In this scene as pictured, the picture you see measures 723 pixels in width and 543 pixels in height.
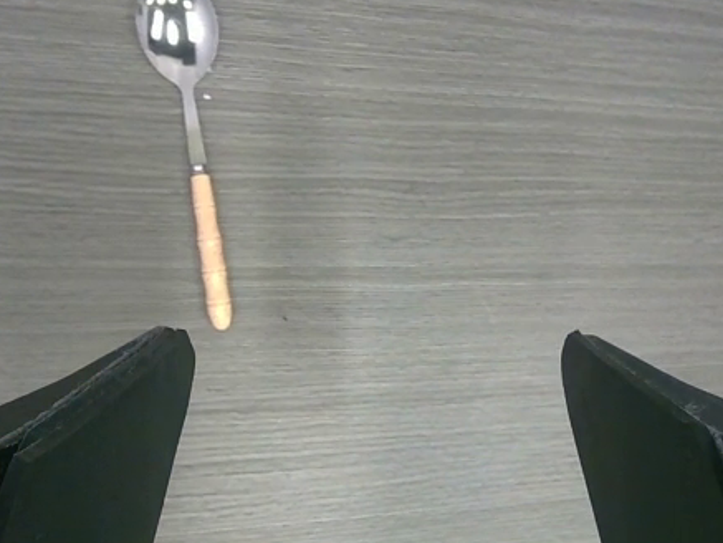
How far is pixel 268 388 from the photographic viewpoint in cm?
32.6

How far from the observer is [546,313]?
0.358 meters

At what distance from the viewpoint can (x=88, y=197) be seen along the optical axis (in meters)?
0.312

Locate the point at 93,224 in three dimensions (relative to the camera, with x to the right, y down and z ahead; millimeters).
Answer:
(-127, -22, 312)

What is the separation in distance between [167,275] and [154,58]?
0.338ft

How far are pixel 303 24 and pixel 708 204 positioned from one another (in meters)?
0.260

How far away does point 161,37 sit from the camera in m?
0.302

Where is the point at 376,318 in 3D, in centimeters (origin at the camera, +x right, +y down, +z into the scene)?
(0.8, 2.4, 33.8)

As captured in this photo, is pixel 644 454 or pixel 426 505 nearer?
pixel 644 454

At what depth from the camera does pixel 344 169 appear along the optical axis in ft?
1.107

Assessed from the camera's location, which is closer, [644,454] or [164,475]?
[644,454]

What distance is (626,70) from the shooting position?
373mm

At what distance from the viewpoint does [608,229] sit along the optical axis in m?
0.367

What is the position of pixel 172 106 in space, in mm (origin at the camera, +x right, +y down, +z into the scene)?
(-92, -81, 321)

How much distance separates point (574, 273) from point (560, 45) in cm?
13.1

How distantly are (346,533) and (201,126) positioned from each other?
21.7 centimetres

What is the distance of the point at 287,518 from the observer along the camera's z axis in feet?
1.068

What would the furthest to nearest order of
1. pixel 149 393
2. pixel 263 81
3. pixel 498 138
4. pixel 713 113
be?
pixel 713 113
pixel 498 138
pixel 263 81
pixel 149 393

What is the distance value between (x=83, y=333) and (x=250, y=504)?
11.5cm

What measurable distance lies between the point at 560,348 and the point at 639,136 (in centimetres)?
13.4

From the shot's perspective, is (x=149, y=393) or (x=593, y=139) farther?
(x=593, y=139)

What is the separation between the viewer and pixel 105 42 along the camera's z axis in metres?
0.316

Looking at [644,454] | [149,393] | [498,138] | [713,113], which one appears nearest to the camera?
[644,454]
